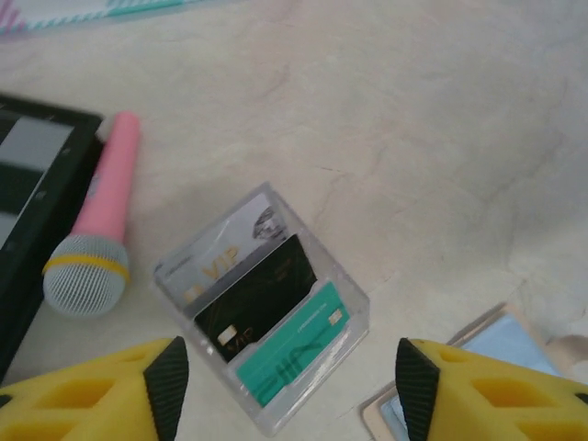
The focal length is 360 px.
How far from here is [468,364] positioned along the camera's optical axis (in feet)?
0.24

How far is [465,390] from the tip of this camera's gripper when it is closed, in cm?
4.3

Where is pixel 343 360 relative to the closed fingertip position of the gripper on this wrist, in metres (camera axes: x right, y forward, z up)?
(0.039, 0.171, -0.067)

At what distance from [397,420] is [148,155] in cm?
29.3

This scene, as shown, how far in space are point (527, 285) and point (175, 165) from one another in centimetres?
32.7

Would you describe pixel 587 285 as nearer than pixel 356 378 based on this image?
No

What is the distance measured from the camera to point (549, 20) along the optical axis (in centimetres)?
49.7

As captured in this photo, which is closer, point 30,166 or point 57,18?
point 30,166

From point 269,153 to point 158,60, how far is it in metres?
0.16

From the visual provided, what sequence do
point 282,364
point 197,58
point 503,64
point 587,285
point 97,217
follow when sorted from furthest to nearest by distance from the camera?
point 503,64 > point 197,58 > point 587,285 > point 97,217 > point 282,364

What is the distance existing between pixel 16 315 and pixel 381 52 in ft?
1.42

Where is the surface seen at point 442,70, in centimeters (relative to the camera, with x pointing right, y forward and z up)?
(18.2, 42.3, 17.9)

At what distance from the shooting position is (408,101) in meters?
0.39

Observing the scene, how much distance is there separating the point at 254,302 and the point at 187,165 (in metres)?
0.15

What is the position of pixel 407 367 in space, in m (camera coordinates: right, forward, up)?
(0.028, 0.085, -0.035)

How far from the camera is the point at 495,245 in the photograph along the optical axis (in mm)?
325

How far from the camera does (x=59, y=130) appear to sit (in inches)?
10.84

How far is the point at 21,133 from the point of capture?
0.27m

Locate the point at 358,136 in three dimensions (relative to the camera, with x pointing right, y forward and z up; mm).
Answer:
(70, 363, 86)

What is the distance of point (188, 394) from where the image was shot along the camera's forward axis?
244 mm

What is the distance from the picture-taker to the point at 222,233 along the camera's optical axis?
0.23m

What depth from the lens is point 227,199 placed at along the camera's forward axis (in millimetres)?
313

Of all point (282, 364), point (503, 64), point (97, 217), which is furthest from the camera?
point (503, 64)

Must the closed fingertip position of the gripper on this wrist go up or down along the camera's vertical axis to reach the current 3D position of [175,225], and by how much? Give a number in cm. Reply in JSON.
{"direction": "up", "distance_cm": 3.2}

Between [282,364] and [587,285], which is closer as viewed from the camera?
[282,364]

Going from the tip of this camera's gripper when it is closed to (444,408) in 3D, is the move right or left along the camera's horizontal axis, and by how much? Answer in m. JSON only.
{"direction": "right", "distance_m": 0.028}

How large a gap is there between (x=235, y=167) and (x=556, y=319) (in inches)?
12.00
